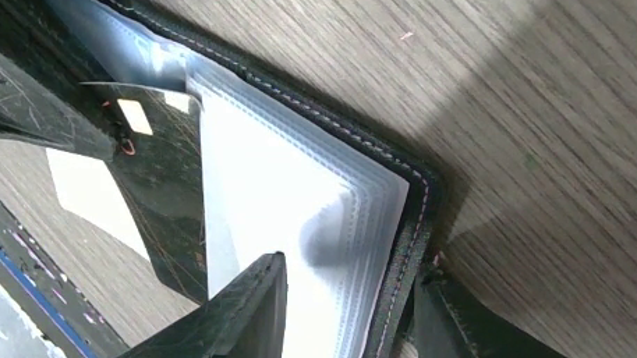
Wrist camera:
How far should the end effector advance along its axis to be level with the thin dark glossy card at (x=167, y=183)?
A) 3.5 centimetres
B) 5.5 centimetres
A
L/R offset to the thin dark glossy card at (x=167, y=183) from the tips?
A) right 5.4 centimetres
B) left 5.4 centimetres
B
